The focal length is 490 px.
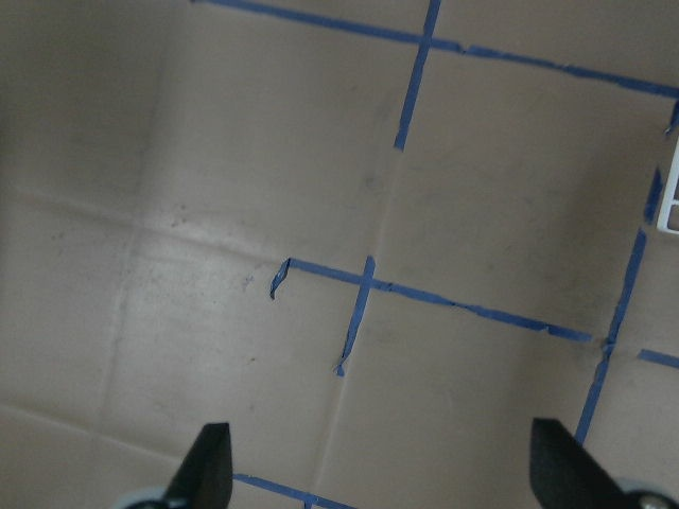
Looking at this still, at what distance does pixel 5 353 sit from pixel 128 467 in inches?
7.40

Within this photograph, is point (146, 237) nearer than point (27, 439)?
Yes

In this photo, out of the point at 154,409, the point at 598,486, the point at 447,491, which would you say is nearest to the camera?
the point at 598,486

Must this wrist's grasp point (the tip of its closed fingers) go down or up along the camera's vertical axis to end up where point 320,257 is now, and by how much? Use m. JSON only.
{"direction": "up", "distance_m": 0.055}

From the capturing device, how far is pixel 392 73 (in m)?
0.473

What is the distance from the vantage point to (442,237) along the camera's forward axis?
0.480m

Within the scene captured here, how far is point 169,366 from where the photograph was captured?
1.728 feet

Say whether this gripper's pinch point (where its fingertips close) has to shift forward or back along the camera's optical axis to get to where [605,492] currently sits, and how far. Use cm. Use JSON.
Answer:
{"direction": "back", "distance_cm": 5.1}

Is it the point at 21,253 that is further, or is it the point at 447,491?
the point at 21,253

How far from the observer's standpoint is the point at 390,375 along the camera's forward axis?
0.498 m

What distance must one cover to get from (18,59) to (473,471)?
637 millimetres

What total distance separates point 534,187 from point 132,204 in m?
0.404

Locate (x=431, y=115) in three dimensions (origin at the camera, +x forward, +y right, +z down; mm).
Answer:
(471, 85, -133)

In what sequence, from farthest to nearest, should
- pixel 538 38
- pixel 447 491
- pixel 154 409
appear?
pixel 154 409, pixel 447 491, pixel 538 38

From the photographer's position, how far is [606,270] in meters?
0.464

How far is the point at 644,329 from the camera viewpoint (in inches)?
18.26

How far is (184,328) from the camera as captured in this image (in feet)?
1.709

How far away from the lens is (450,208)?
477 mm

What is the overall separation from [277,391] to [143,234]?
0.216 meters

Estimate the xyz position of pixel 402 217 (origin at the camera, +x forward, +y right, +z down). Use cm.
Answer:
(48.3, 6.0, -3.6)

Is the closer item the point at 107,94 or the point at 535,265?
the point at 535,265

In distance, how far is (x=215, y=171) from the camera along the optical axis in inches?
19.76

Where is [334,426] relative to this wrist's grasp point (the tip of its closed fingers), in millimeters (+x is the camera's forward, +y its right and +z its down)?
(349, -19, 120)

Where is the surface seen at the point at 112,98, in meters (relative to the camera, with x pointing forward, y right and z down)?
(0.509, -0.236, -0.162)

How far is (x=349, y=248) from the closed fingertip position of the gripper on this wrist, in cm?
33.8

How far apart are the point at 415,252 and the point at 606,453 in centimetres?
26.9

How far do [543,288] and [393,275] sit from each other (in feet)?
0.472
